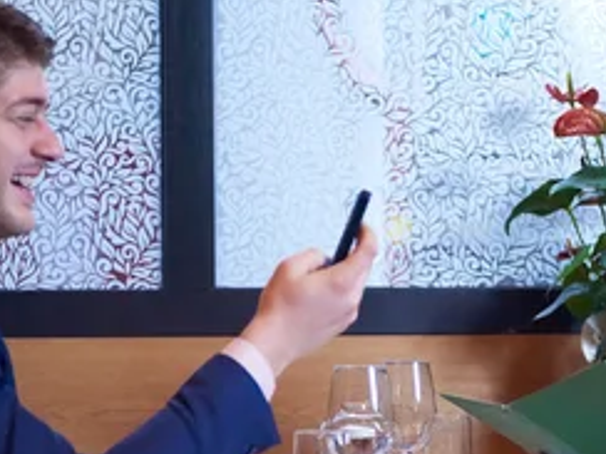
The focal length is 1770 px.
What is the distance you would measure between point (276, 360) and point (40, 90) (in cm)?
41

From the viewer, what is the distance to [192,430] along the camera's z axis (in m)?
1.81

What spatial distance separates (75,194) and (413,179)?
614 millimetres

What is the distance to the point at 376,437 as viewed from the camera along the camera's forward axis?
2.30m

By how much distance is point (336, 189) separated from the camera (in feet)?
10.7

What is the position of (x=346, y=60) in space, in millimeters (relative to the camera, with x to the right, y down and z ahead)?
(80, -304, 3260)

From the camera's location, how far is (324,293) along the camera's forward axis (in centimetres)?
196

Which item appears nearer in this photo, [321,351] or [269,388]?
[269,388]

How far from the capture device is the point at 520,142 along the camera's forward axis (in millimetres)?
3287

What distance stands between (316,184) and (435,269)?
269mm

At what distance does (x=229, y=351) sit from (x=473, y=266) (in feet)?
4.71

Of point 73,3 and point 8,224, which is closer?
point 8,224

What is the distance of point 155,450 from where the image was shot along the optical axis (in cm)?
179

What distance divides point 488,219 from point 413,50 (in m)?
0.34

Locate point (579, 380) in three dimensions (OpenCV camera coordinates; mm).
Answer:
(329, 183, 2086)

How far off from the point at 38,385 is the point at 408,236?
2.37 ft

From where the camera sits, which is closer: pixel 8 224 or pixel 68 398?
pixel 8 224

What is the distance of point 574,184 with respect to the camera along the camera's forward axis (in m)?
2.98

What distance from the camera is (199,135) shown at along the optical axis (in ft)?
10.5

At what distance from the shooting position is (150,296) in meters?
3.18

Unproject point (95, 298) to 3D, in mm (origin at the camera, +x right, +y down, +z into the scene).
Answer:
(-368, 128, 3164)
